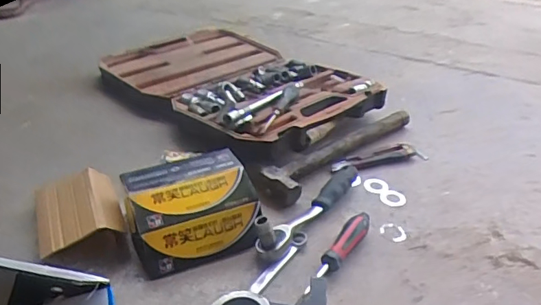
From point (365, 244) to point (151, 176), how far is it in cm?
33.0

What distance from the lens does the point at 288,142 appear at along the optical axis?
84.7 centimetres

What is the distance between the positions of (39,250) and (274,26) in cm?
98.2

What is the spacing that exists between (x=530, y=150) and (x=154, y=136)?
73.6cm

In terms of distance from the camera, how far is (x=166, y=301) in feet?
2.013

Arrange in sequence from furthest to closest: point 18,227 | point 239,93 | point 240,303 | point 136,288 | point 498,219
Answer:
point 239,93
point 498,219
point 18,227
point 136,288
point 240,303

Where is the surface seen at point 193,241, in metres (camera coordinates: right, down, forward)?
(-0.103, 0.120, 0.653)

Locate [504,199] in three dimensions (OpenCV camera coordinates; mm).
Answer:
(392, 79, 808)

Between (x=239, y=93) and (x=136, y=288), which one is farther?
(x=239, y=93)

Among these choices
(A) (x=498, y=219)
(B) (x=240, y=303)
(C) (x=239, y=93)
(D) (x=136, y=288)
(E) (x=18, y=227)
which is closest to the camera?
(B) (x=240, y=303)

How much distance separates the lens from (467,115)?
1.053 m

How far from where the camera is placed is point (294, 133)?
0.836 metres

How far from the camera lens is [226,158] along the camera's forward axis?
0.740 m

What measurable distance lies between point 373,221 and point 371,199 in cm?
6.2

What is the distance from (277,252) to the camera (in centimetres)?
66.7

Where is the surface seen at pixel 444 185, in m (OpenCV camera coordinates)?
(0.302, 0.057, 0.839)

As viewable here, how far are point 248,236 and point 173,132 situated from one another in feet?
1.070

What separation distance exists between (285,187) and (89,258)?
0.303 metres

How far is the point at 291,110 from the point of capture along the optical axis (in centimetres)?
86.5

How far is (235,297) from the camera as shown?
0.320m

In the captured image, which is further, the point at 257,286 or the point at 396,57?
the point at 396,57

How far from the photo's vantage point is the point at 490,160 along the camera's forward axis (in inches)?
36.29

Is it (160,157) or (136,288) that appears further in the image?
(160,157)
